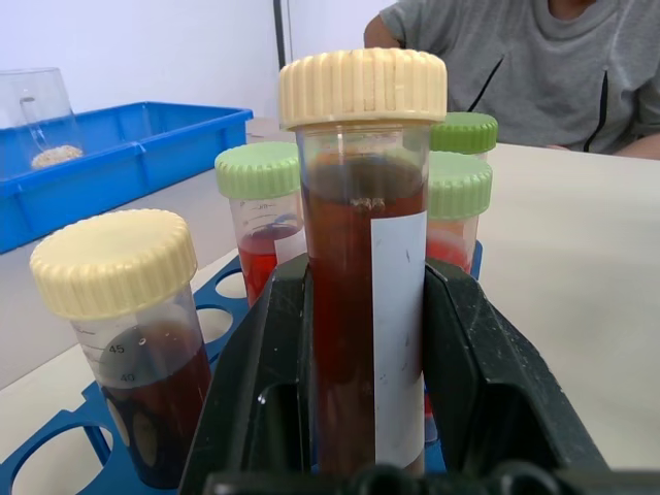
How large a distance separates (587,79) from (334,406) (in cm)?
86.1

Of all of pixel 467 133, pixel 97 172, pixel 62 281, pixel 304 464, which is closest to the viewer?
pixel 304 464

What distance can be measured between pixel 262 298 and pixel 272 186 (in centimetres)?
7.5

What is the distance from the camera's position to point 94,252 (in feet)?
0.311

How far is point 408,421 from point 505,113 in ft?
2.808

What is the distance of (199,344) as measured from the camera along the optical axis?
11.8cm

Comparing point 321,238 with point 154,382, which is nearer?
point 321,238

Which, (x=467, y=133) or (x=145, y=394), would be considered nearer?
(x=145, y=394)

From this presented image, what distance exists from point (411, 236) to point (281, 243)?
0.088m

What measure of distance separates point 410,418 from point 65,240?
0.092 m

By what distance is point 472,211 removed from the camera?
4.85 inches

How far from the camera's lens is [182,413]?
116 mm

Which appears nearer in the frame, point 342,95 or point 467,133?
point 342,95

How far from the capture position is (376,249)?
74 millimetres

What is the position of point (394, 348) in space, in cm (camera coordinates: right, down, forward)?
(1.3, 1.9, 7.9)

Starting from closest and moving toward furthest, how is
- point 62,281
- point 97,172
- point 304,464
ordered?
point 304,464 → point 62,281 → point 97,172

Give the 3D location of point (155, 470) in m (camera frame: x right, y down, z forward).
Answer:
(-0.052, 0.066, 0.120)

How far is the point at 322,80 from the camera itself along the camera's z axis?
6.7 centimetres

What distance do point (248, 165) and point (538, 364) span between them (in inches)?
4.43

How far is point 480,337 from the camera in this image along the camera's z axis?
6.4 centimetres

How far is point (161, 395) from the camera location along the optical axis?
0.362ft

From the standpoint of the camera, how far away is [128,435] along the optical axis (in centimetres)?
11.6

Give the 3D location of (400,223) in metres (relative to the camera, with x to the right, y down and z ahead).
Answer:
(0.013, -0.005, 0.074)
